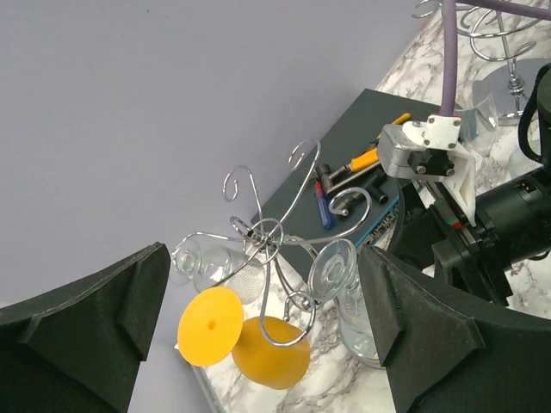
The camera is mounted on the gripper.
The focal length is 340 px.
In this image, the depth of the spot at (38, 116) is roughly 54.9 cm.
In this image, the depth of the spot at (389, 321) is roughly 11.4 cm.
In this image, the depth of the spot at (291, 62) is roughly 74.5 cm.
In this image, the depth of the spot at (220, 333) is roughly 31.9 cm.
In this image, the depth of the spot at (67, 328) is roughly 7.9 cm.
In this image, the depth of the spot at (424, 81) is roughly 79.4 cm.
